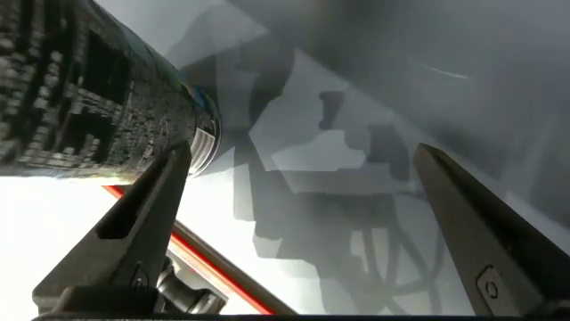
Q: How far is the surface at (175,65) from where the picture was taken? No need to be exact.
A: Around 207 mm.
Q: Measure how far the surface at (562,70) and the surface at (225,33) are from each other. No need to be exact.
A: Around 243 mm.
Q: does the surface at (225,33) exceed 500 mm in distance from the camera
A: No.
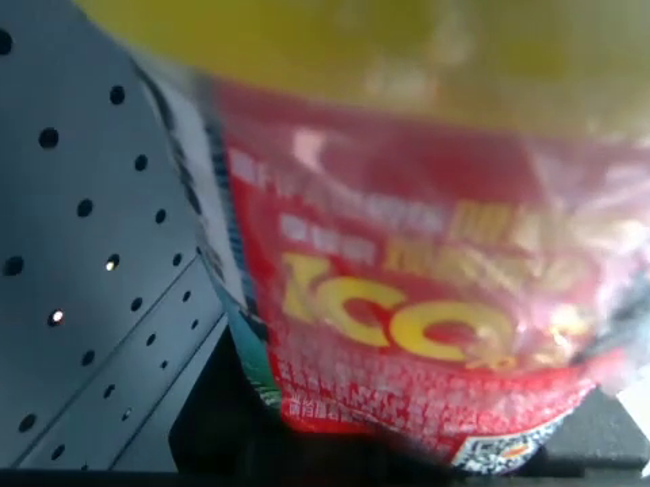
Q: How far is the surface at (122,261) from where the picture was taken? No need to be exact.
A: Around 166 mm.
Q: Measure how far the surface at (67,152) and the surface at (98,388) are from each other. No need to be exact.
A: Around 94 mm.
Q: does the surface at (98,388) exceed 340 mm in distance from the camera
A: No.
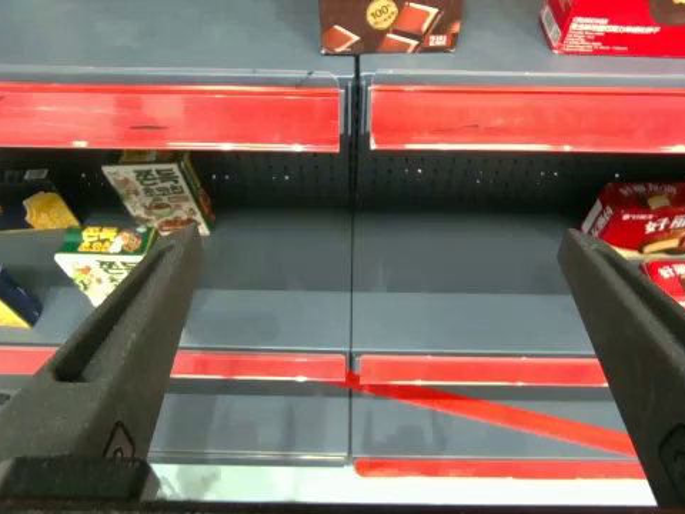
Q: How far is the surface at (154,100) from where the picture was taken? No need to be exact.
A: Around 300 mm.
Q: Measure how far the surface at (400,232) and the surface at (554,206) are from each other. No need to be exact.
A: Around 274 mm.
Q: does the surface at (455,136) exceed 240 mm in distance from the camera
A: Yes.
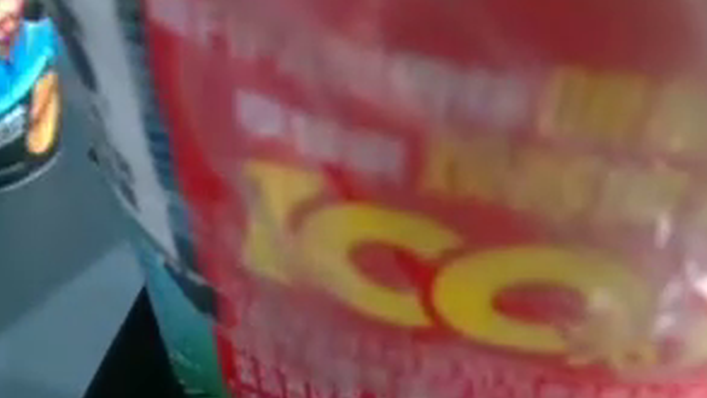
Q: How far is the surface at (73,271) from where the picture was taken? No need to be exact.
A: Around 340 mm.
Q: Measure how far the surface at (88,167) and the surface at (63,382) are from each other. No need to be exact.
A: Around 114 mm.
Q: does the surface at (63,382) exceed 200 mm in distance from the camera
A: Yes.
